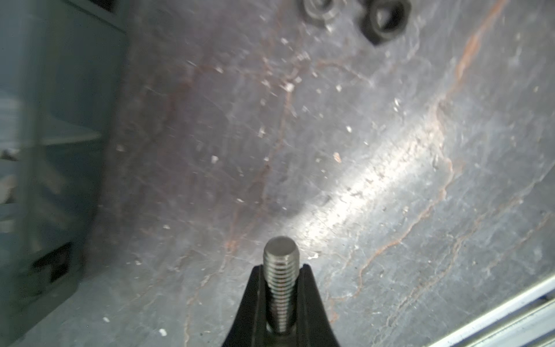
Can you tell how far the smoky organizer box at (60,120) is from the camera? Somewhere near 0.109m.
Give me the difference in range between the surface at (453,75) and the silver screw at (280,288), the first being farther. Roughly 0.046m farther from the camera.
What's farther from the viewpoint: the surface at (223,134) or the surface at (232,317)? The surface at (232,317) is further.
Estimate how far from the lens the surface at (174,125) is. 0.142m or so.
